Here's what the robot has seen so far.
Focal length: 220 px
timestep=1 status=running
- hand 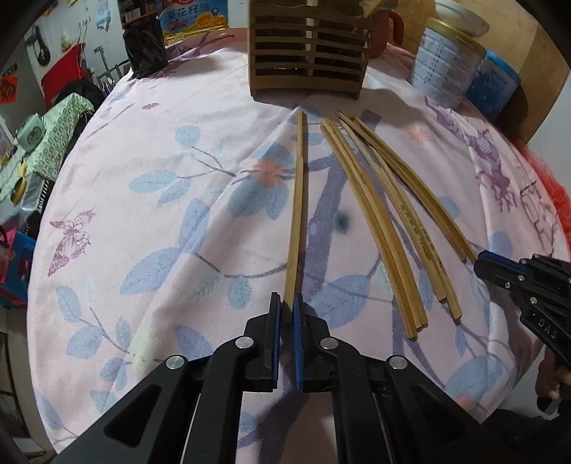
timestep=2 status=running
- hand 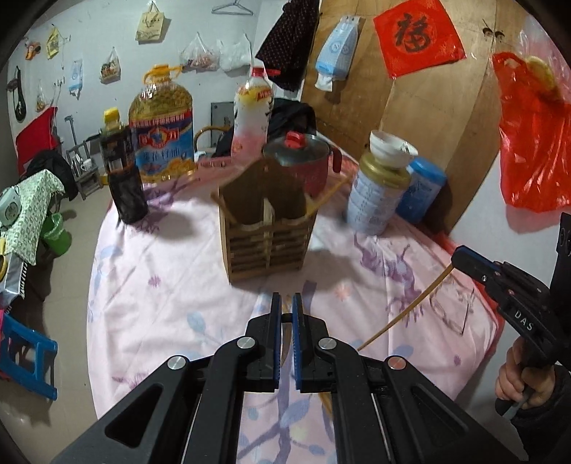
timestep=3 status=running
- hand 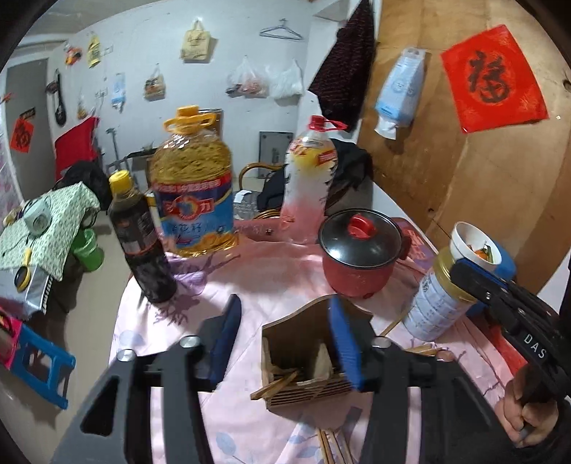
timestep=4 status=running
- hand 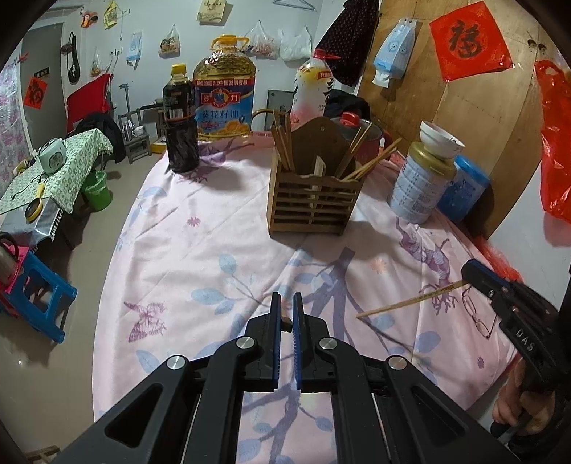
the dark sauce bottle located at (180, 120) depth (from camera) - 41.0 centimeters.
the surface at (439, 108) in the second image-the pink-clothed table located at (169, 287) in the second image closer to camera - The pink-clothed table located at (169, 287) in the second image.
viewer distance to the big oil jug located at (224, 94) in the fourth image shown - 45.8 centimeters.
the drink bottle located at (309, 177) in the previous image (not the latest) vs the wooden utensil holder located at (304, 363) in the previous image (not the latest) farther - The drink bottle.
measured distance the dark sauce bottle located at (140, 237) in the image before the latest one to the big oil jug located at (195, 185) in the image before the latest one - 12.8 centimeters.
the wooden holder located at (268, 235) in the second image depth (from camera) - 34.1 centimeters.
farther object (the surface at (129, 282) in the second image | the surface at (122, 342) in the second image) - The surface at (129, 282) in the second image.
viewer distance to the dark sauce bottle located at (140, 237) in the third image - 30.2 centimeters.
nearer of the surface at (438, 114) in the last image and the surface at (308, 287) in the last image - The surface at (308, 287) in the last image.
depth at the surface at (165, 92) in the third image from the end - 38.0 centimeters.
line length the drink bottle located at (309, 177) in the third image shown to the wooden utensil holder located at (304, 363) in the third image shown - 32.7 centimeters.
